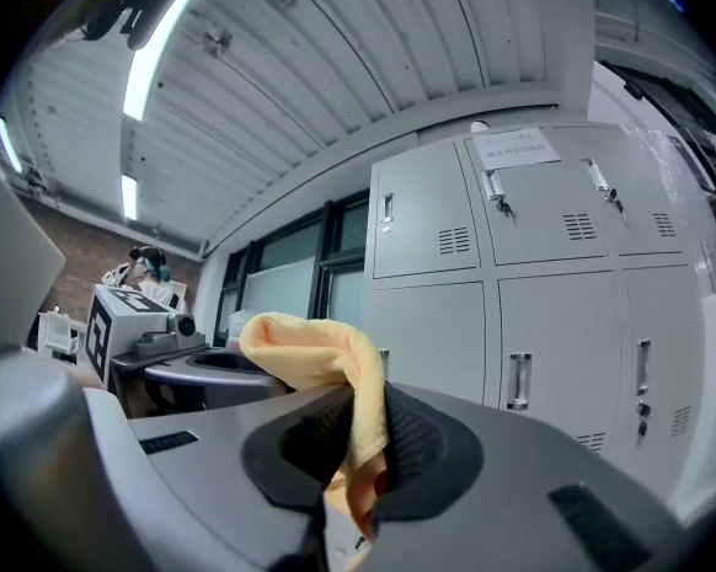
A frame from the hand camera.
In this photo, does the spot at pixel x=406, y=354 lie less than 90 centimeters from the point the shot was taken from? Yep
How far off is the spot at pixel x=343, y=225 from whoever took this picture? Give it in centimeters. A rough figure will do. From where the picture was taken, the spot at pixel x=343, y=225 is about 186 centimeters away.
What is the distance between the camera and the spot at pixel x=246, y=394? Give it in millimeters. From the lens, the spot at pixel x=246, y=394 is about 92 millimeters away.
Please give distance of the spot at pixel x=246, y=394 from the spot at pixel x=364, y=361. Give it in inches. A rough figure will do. The estimated distance from the spot at pixel x=364, y=361 to the spot at pixel x=246, y=394 is 3 inches.
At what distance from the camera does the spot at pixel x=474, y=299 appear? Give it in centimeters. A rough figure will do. Looking through the camera, the spot at pixel x=474, y=299 is about 34 centimeters away.
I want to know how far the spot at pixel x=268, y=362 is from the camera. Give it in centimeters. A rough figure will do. From where the picture was taken, the spot at pixel x=268, y=362 is about 9 centimeters away.
